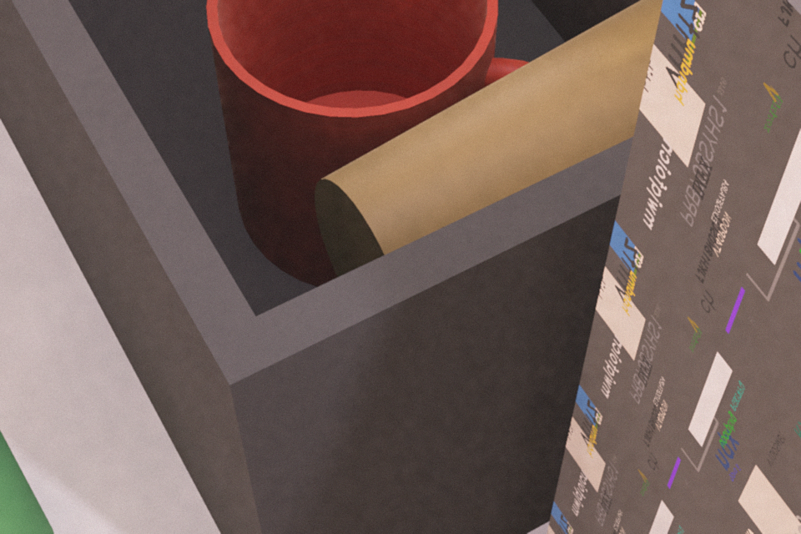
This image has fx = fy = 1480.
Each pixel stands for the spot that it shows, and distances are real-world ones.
Prompt: need distance the spot at pixel (x=270, y=306) to the spot at pixel (x=621, y=166)
Response: 199 millimetres

Prompt: need distance the spot at pixel (x=674, y=462) to the spot at pixel (x=548, y=239)
Response: 51 millimetres

Prompt: need distance the spot at pixel (x=217, y=104) to the spot at pixel (x=544, y=27)
Response: 121 millimetres

Prompt: Is the spot at pixel (x=270, y=306) less than 900 millimetres out from the lens?
Response: yes

Prompt: Which of the spot at pixel (x=674, y=462) or the spot at pixel (x=544, y=27) is the shorter distance from the camera?
Response: the spot at pixel (x=674, y=462)

